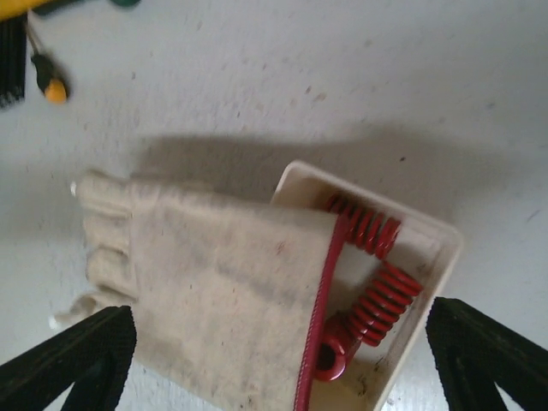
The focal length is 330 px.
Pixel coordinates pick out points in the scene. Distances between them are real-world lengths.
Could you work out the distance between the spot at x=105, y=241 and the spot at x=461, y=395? Somewhere around 28.0 centimeters.
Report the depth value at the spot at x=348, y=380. That's 24.6 centimeters.
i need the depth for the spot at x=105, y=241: Its depth is about 28.5 centimeters.
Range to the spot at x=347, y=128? It's roughly 27.1 centimeters from the lens.
